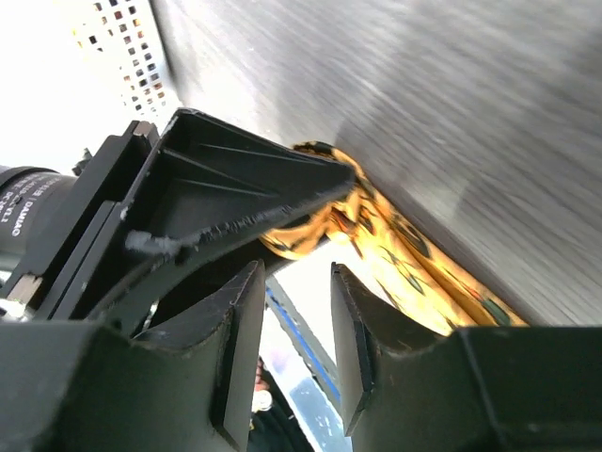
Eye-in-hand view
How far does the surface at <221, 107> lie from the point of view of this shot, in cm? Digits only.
29.5
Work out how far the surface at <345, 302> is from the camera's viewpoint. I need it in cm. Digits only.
9.9
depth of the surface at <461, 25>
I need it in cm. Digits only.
9.4
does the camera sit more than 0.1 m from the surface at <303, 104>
Yes.
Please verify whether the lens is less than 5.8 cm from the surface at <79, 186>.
No.
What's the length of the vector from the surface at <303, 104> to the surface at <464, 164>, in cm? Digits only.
9.4
